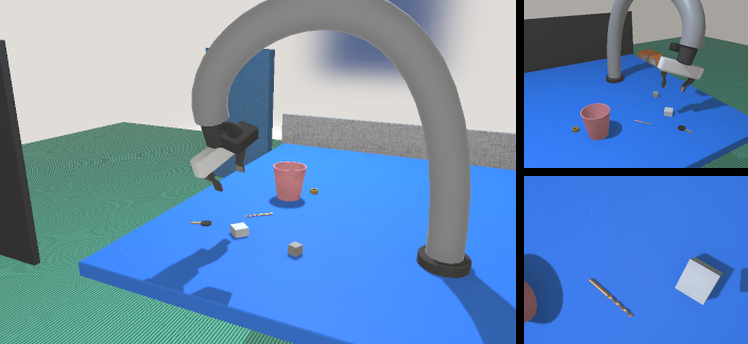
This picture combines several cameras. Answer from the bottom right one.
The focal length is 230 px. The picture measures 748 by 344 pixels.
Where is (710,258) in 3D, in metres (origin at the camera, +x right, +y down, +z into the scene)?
(0.068, -0.002, 0.199)

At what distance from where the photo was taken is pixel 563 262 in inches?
11.13

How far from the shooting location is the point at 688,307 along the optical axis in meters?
0.21

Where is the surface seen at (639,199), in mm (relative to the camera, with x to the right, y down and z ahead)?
(4, -57, 228)

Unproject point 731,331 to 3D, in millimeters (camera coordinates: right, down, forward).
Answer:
(89, 66, 195)

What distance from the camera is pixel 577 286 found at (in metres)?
0.28

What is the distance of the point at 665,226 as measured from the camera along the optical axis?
217 millimetres

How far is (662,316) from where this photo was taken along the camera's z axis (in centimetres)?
22.8

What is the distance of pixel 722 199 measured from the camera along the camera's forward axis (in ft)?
0.62

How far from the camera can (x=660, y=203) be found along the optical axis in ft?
0.71

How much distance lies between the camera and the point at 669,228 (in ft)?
0.71

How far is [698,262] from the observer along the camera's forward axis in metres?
0.19
